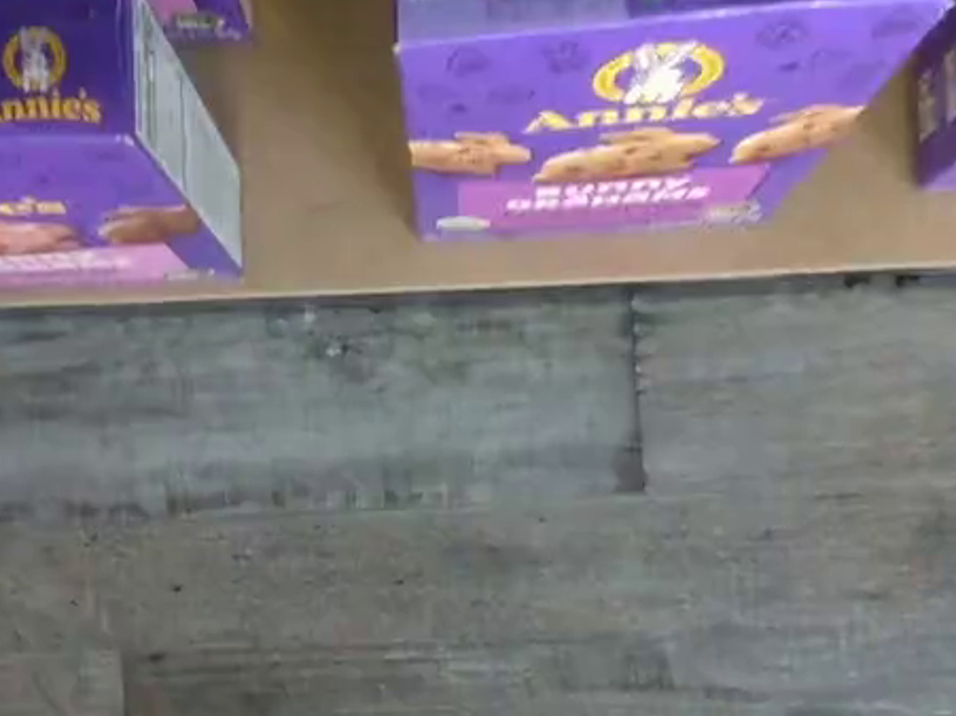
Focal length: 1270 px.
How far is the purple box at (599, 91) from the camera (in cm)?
36.9
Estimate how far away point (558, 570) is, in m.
0.574
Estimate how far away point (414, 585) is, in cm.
57.7
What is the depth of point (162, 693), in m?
0.579
